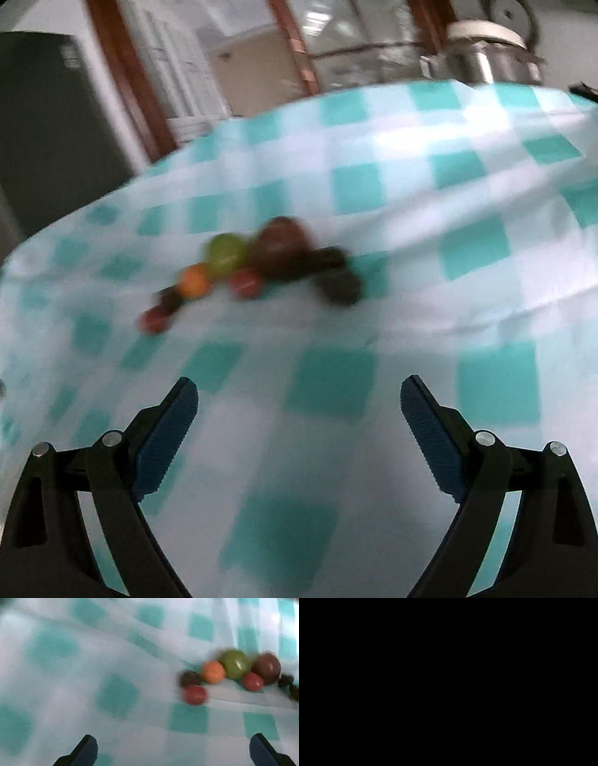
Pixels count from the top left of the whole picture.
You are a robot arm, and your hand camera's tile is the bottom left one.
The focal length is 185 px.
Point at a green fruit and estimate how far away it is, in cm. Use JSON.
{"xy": [232, 663], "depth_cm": 31.5}
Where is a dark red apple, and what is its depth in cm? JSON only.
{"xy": [266, 667], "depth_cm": 30.5}
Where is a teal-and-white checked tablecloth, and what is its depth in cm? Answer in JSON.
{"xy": [127, 655], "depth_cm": 29.4}
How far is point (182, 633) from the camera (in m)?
0.368
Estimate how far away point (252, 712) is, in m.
0.268
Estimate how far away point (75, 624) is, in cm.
24.7
